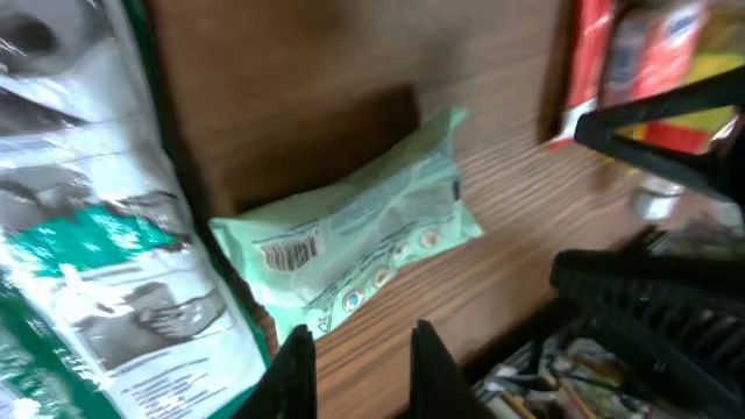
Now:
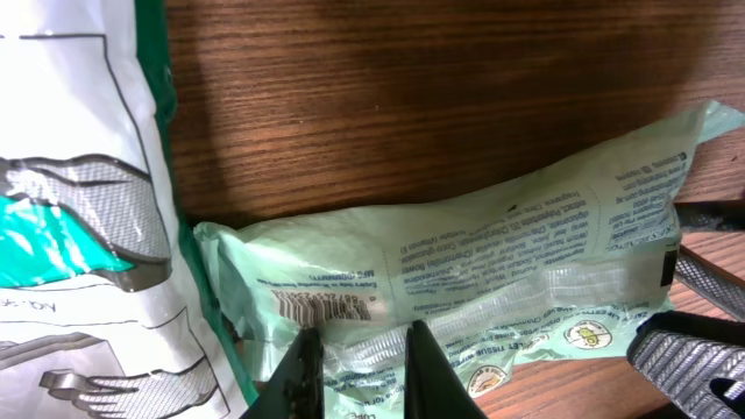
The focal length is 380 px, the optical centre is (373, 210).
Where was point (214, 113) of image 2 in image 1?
[193, 158]
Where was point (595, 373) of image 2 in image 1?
[489, 274]
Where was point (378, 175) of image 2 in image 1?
[291, 171]
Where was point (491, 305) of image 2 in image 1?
[374, 230]
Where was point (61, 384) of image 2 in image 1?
[142, 318]
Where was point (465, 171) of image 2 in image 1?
[342, 158]
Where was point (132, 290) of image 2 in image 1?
[176, 253]
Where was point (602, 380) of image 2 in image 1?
[497, 278]
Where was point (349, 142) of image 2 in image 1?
[269, 157]
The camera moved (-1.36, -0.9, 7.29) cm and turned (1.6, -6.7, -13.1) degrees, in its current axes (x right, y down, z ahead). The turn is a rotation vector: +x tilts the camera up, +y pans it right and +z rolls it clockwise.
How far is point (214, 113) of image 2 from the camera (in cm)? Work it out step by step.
Same point in image 1: (193, 158)
Lens distortion: small
Corrected for the turn = (193, 158) rotated by (-1.6, 6.7, 13.1) degrees = (259, 138)
Parallax in x = 259 - 214 = 45 px
Pixels from centre = 259 - 373 = -114 px
Depth = (focal length * move right - pixels from centre * move ahead) / parallax = (380 * (-1.36) - (-114) * 7.29) / 45 = (-516.8 - (-831.06)) / 45 = 314.26 / 45 = 7.0 cm
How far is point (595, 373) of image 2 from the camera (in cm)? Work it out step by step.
Same point in image 1: (489, 274)
Lens distortion: small
Corrected for the turn = (489, 274) rotated by (-1.6, 6.7, 13.1) degrees = (520, 319)
Parallax in x = 520 - 595 = -75 px
Pixels from centre = 520 - 373 = 147 px
Depth = (focal length * move right - pixels from centre * move ahead) / parallax = (380 * (-1.36) - 147 * 7.29) / (-75) = (-516.8 - 1071.63) / (-75) = -1588.43 / (-75) = 21.2 cm
